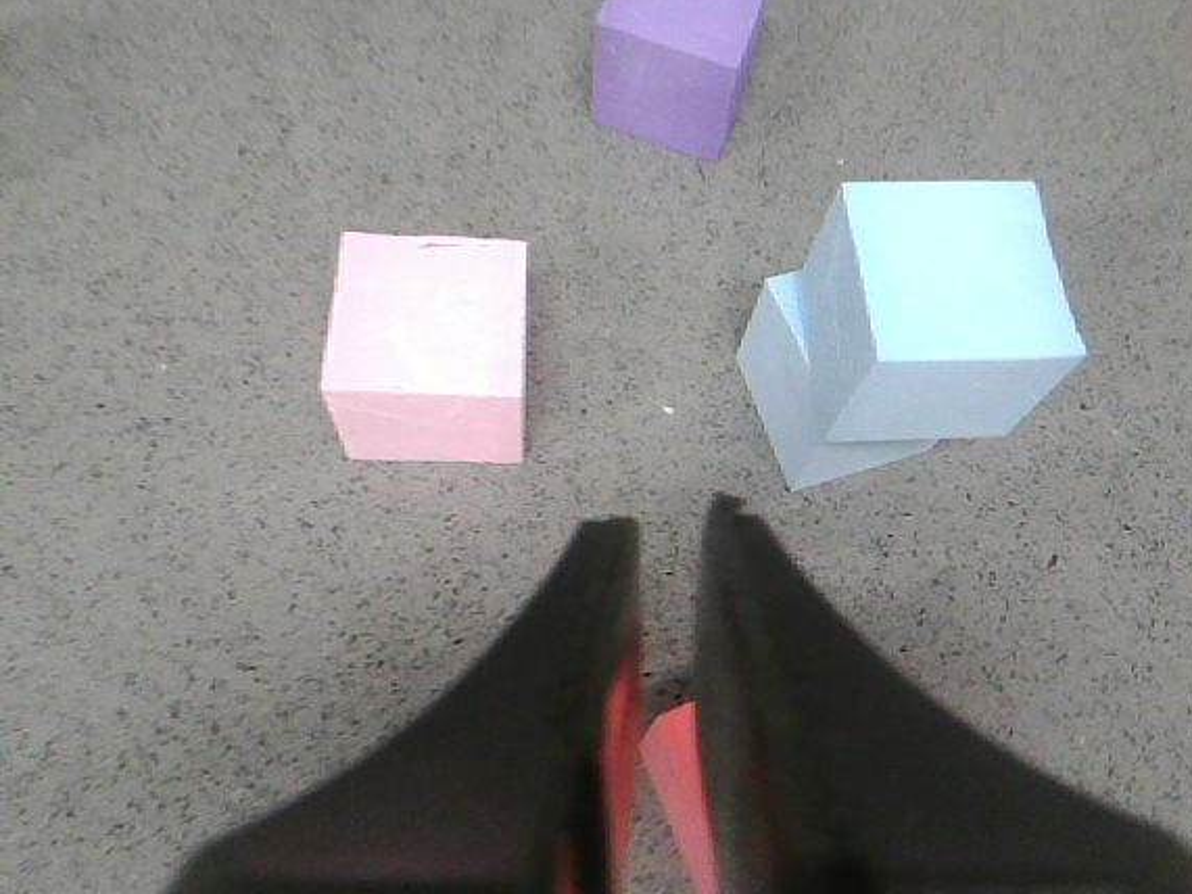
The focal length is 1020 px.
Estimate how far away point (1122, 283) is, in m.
0.449
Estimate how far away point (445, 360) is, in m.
0.328
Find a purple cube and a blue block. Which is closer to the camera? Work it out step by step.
Purple cube: at (679, 17), depth ≈ 40.9 cm
Blue block: at (940, 318), depth ≈ 28.4 cm
Depths: 28.4 < 40.9
Answer: blue block
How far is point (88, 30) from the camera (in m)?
0.449
